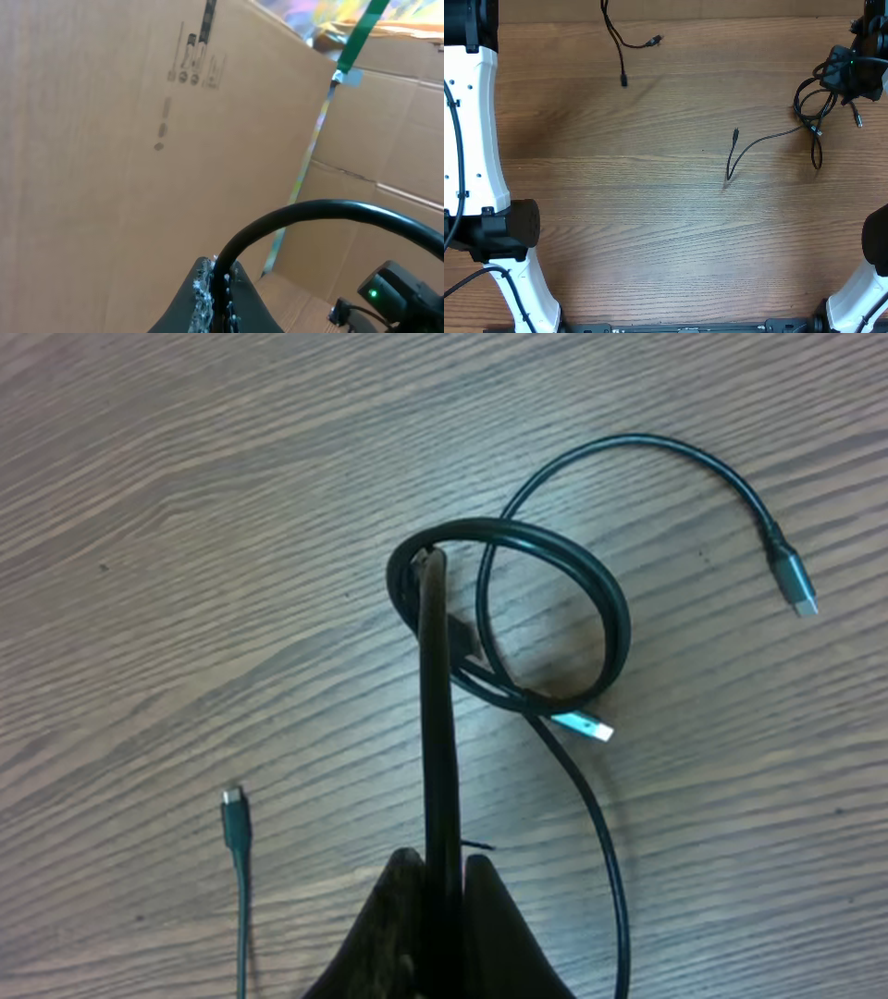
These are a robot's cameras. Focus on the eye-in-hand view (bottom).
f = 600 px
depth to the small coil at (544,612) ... 0.278 meters.
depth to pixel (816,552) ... 0.256 meters.
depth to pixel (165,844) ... 0.324 meters.
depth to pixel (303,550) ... 0.295 meters.
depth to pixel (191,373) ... 0.297 meters.
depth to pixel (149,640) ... 0.314 meters.
